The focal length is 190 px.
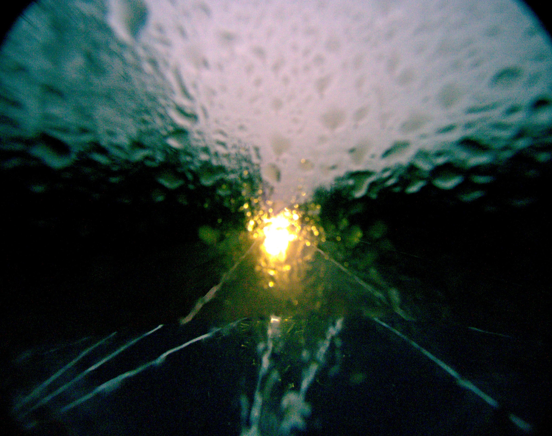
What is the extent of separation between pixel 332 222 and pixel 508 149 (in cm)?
3193

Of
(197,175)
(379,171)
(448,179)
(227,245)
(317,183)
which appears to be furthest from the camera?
(317,183)

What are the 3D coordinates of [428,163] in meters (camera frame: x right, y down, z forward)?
(17.53, -6.59, 22.42)

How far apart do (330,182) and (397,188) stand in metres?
38.5

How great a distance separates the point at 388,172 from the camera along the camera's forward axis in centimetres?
2832

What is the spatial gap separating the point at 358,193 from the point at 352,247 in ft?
81.1

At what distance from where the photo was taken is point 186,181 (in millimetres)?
18727

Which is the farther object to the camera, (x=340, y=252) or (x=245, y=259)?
(x=340, y=252)

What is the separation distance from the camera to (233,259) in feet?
28.1

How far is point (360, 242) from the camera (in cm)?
1277

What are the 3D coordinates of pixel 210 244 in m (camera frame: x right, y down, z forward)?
(-4.66, 1.70, 13.53)

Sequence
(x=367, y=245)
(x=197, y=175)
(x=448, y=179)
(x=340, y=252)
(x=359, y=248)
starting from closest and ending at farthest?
(x=340, y=252) < (x=359, y=248) < (x=367, y=245) < (x=448, y=179) < (x=197, y=175)

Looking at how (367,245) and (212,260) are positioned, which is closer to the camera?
(212,260)

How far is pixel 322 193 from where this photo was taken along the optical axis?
61.2m

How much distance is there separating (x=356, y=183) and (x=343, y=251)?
32547 mm

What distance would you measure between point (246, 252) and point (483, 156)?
18712 millimetres

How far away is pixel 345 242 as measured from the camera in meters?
13.0

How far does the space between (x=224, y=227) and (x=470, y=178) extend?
1249 inches

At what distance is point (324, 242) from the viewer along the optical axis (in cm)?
1280

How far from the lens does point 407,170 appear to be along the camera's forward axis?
87.5ft

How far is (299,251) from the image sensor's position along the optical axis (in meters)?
9.48

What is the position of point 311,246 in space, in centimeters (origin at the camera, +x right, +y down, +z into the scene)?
(197, 152, 1120)

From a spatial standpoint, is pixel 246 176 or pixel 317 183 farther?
pixel 317 183
